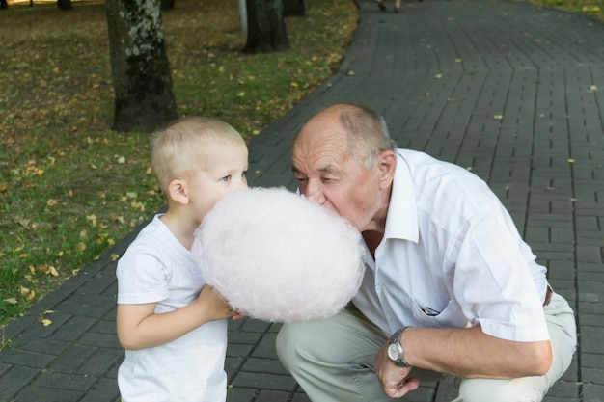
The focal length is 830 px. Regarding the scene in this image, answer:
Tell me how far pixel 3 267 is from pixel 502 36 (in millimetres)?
12172

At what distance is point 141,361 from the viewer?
278 centimetres

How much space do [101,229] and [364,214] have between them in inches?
150

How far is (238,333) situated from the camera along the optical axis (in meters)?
4.72

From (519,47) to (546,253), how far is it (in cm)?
933

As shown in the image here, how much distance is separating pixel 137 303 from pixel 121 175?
17.0 ft

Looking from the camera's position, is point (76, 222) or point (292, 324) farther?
point (76, 222)

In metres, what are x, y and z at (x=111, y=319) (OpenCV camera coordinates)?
(-1.13, 0.70, 4.91)

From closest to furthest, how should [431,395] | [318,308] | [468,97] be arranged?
[318,308], [431,395], [468,97]

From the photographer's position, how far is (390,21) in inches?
744

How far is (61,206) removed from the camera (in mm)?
6703

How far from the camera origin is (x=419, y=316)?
295cm

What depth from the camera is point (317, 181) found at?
8.97 ft

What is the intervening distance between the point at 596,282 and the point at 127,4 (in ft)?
18.9

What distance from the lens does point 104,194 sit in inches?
276

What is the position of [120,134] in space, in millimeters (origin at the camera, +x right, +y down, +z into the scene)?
(-2009, -735, 9148)

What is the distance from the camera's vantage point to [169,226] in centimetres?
273

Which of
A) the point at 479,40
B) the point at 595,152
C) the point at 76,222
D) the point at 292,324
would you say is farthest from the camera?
the point at 479,40

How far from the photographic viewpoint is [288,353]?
3303 mm

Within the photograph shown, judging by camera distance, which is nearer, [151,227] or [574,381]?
[151,227]

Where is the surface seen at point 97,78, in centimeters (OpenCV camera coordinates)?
(-320, -192, 1298)

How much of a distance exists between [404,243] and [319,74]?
10185 mm

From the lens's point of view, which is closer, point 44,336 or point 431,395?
point 431,395
